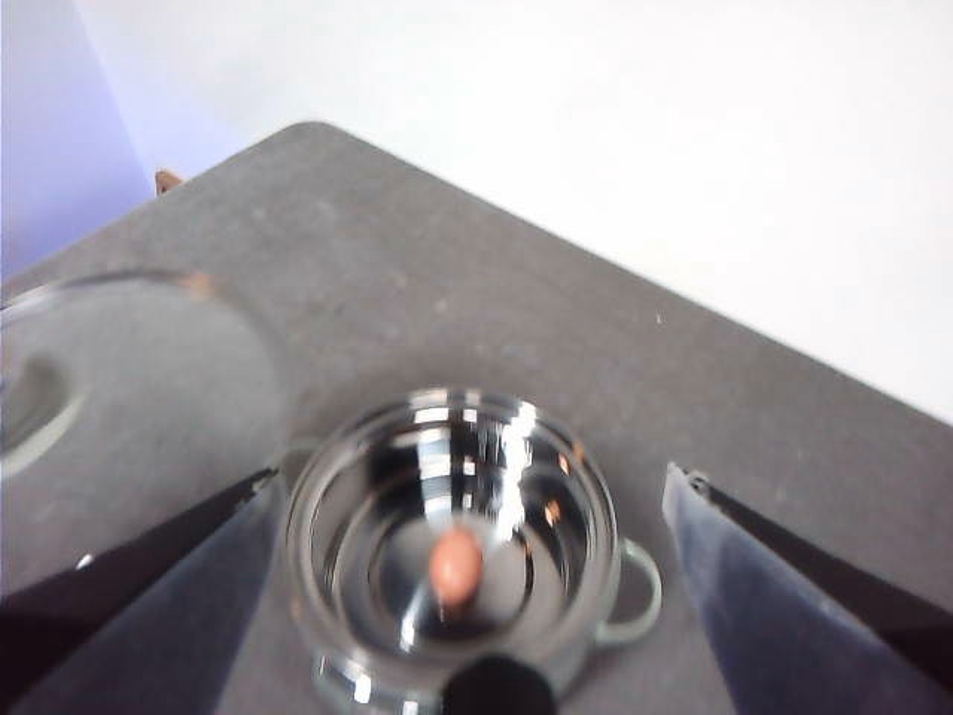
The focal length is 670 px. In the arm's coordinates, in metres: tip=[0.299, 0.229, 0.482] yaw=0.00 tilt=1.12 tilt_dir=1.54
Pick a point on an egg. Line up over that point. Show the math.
Egg: at (457, 565)
Spot straight below the gripper: below the picture
Offset right in the picture ≈ 0.003 m
Offset up in the picture ≈ 0.153 m
Picture right, in the arm's axes = (cos(yaw), sin(yaw)) = (cos(0.00), sin(0.00)) = (1.000, 0.000)
Picture up, in the arm's axes = (-sin(yaw), cos(yaw)) = (0.000, 1.000)
Move = offset right × picture right + offset up × picture up = 0.003 × (1.000, 0.000) + 0.153 × (0.000, 1.000) = (0.003, 0.153) m
New position = tip + move = (0.299, 0.229) + (0.003, 0.153) = (0.302, 0.382) m
Length of the move = √(0.003² + 0.153²) = 0.153 m
Lined up before the move (within 0.02 m)? 0.153 ≥ 0.02, so no
